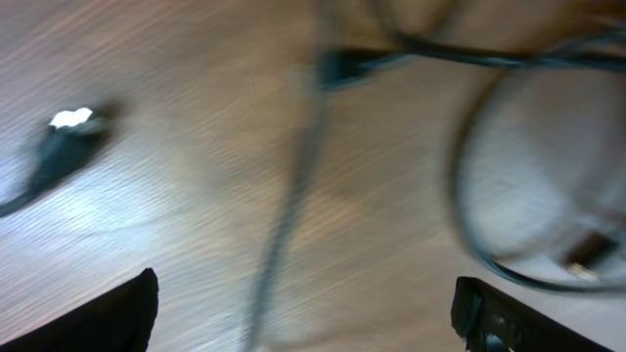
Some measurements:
To point straight at the black plug, the robot's hand shifts in its camera picture up.
The forward offset of the black plug from the gripper's fingertips along the gripper's pointing direction is 2.7 inches.
The off-center distance of the black plug from the gripper centerline is 4.3 inches to the left.
